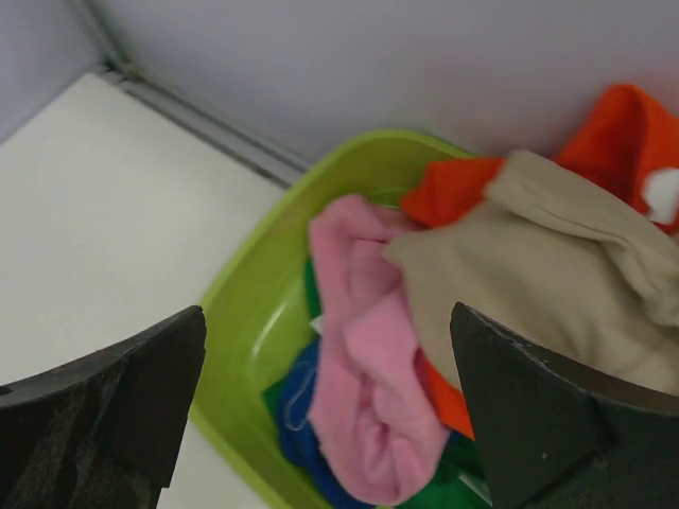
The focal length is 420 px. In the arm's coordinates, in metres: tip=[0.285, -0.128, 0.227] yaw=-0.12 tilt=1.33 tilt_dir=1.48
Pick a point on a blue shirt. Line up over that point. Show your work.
Blue shirt: at (302, 424)
Going straight down, the gripper lands at: (352, 382)
Gap right in the picture ≈ -0.033 m
Gap up in the picture ≈ -0.026 m
Picture right, in the arm's axes = (cos(yaw), sin(yaw)) = (cos(-0.12), sin(-0.12)) = (0.993, -0.120)
Picture up, in the arm's axes = (-sin(yaw), cos(yaw)) = (0.120, 0.993)
Move = gap right * picture right + gap up * picture up = -0.033 * (0.993, -0.120) + (-0.026) * (0.120, 0.993) = (-0.036, -0.022) m
Target = tip + move = (0.285, -0.128) + (-0.036, -0.022) = (0.249, -0.150) m
Length of the move = sqrt((-0.036)^2 + (-0.022)^2) = 0.042 m
Lined up already (within 0.02 m)? 0.042 >= 0.02, so no
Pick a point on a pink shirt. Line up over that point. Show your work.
Pink shirt: at (361, 361)
Going straight down, the gripper lands at: (352, 382)
Gap right in the picture ≈ 0.007 m
Gap up in the picture ≈ 0.008 m
Picture right, in the arm's axes = (cos(yaw), sin(yaw)) = (cos(-0.12), sin(-0.12)) = (0.993, -0.120)
Picture up, in the arm's axes = (-sin(yaw), cos(yaw)) = (0.120, 0.993)
Move = gap right * picture right + gap up * picture up = 0.007 * (0.993, -0.120) + 0.008 * (0.120, 0.993) = (0.008, 0.007) m
Target = tip + move = (0.285, -0.128) + (0.008, 0.007) = (0.293, -0.121) m
Length of the move = sqrt(0.008^2 + 0.007^2) = 0.011 m
Lined up already (within 0.02 m)? 0.011 < 0.02, so yes
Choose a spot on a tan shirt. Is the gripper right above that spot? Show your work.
Tan shirt: at (530, 265)
Going straight down, the gripper lands at: (352, 382)
Gap right in the picture ≈ 0.098 m
Gap up in the picture ≈ 0.042 m
Picture right, in the arm's axes = (cos(yaw), sin(yaw)) = (cos(-0.12), sin(-0.12)) = (0.993, -0.120)
Picture up, in the arm's axes = (-sin(yaw), cos(yaw)) = (0.120, 0.993)
Move = gap right * picture right + gap up * picture up = 0.098 * (0.993, -0.120) + 0.042 * (0.120, 0.993) = (0.102, 0.030) m
Target = tip + move = (0.285, -0.128) + (0.102, 0.030) = (0.387, -0.098) m
Length of the move = sqrt(0.102^2 + 0.030^2) = 0.106 m
Lined up (within 0.02 m)? 0.106 >= 0.02, so no
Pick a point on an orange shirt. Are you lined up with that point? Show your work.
Orange shirt: at (615, 138)
Going straight down, the gripper lands at: (352, 382)
Gap right in the picture ≈ 0.146 m
Gap up in the picture ≈ 0.103 m
Picture right, in the arm's axes = (cos(yaw), sin(yaw)) = (cos(-0.12), sin(-0.12)) = (0.993, -0.120)
Picture up, in the arm's axes = (-sin(yaw), cos(yaw)) = (0.120, 0.993)
Move = gap right * picture right + gap up * picture up = 0.146 * (0.993, -0.120) + 0.103 * (0.120, 0.993) = (0.157, 0.085) m
Target = tip + move = (0.285, -0.128) + (0.157, 0.085) = (0.442, -0.043) m
Length of the move = sqrt(0.157^2 + 0.085^2) = 0.179 m
Lined up (within 0.02 m)? 0.179 >= 0.02, so no
